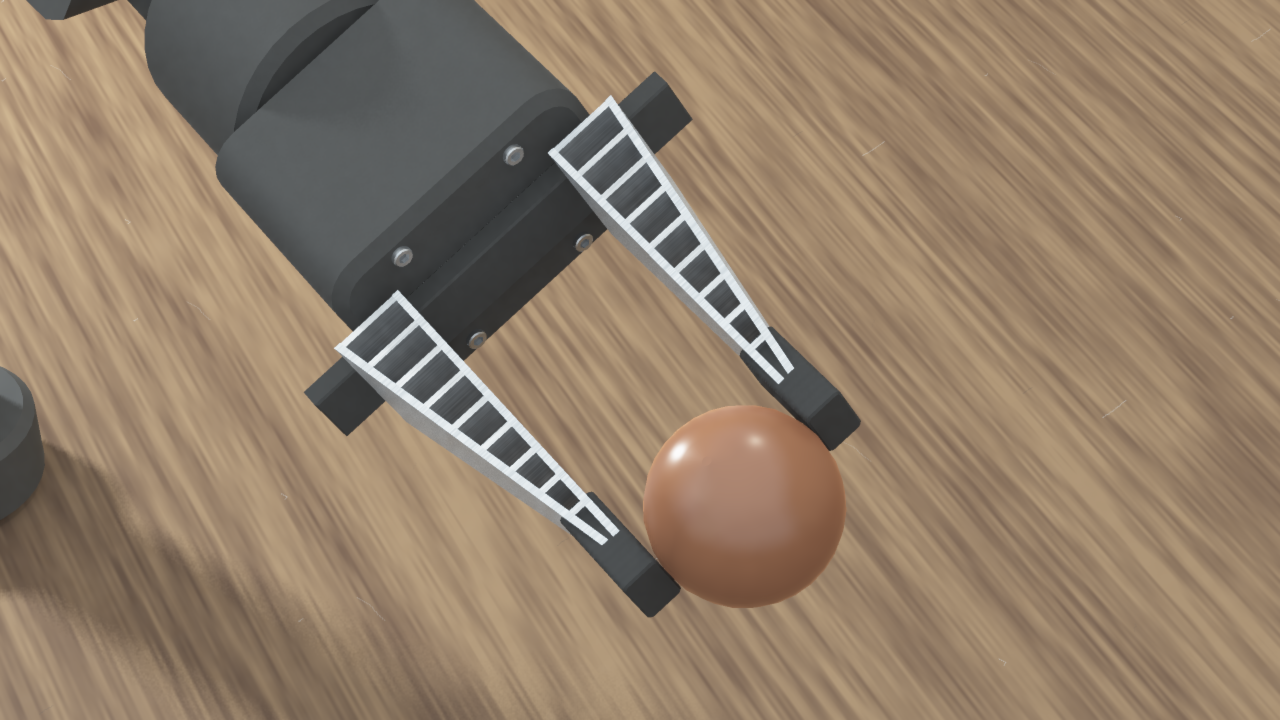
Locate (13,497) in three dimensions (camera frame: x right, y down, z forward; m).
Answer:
(-0.246, 0.054, 1.225)

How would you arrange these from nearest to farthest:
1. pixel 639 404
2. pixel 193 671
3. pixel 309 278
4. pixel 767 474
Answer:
pixel 767 474, pixel 309 278, pixel 193 671, pixel 639 404

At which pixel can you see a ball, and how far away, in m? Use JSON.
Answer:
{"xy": [744, 506], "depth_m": 0.637}

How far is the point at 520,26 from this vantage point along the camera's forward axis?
150.3 cm

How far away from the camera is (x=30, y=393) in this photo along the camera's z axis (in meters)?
1.242

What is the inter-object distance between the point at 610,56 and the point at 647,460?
0.296 m

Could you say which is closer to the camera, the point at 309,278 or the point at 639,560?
the point at 639,560

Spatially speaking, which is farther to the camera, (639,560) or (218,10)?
(218,10)

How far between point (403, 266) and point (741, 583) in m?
0.118

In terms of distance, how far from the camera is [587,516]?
66.4cm

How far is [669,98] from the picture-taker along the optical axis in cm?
71.5

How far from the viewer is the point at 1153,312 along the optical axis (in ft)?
4.310

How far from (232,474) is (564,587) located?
15.2cm

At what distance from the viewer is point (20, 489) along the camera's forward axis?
1228 mm

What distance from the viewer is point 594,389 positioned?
50.56 inches

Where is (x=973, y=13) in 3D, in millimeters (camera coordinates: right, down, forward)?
(160, -167, 1500)

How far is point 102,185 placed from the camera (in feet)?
4.620

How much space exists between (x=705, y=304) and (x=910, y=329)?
64.3 cm
